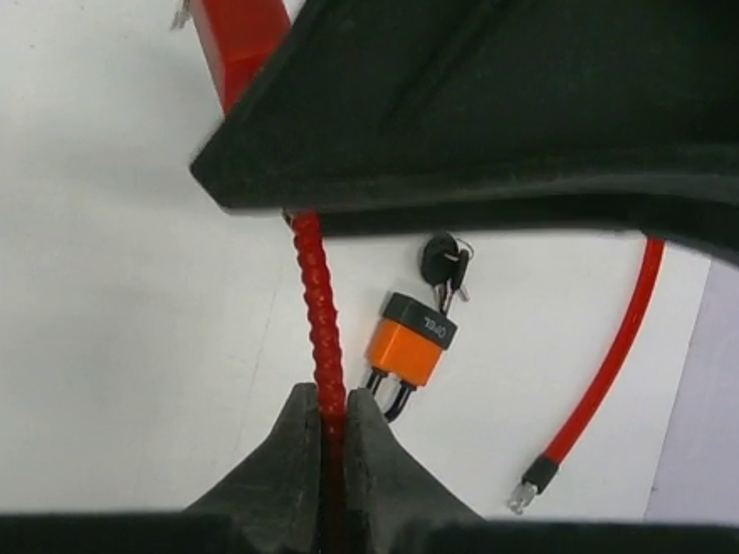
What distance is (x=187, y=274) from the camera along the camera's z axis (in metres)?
0.296

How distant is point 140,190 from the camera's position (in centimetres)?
27.8

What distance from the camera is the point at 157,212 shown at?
28.4 centimetres

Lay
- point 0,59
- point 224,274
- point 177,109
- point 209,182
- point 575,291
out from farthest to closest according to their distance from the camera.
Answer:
1. point 575,291
2. point 224,274
3. point 177,109
4. point 0,59
5. point 209,182

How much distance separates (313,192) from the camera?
0.336 feet

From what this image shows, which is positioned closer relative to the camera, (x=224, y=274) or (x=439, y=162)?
(x=439, y=162)

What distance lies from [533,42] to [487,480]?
410 mm

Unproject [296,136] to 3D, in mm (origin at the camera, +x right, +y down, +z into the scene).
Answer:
(-11, -22, 104)

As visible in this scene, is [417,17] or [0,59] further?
[0,59]

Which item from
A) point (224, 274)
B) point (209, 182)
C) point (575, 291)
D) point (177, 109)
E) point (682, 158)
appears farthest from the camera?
point (575, 291)

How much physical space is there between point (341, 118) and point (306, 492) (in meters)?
0.055

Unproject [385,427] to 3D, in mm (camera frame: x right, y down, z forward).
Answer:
(3, 27, 116)

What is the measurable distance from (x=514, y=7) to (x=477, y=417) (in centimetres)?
37.4

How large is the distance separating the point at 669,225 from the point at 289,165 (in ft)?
0.263

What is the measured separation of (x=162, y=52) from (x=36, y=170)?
73 mm

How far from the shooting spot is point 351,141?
10.1 cm

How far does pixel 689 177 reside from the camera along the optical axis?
3.19 inches

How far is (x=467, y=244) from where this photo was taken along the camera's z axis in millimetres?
397

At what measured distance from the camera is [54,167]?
0.839 ft

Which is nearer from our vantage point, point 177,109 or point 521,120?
point 521,120

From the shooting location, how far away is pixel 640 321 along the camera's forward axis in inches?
21.19

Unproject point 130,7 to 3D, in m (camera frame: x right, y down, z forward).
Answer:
(-0.097, -0.109, 0.268)

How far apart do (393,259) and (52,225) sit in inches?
7.20
